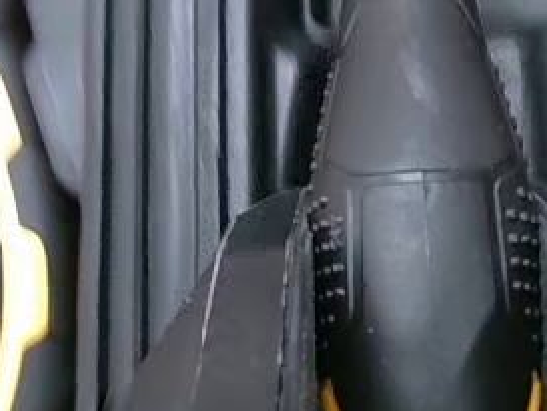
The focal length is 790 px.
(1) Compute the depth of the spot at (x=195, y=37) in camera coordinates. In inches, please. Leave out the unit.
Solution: 4.4
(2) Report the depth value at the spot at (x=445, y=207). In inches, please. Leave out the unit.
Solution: 3.1
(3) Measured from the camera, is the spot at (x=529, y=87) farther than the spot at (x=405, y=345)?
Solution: Yes.
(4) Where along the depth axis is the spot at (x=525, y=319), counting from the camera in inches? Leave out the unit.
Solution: 3.1
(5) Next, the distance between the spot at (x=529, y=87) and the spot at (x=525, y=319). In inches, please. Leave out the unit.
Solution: 1.6
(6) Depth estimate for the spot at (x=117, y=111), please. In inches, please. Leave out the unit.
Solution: 4.5
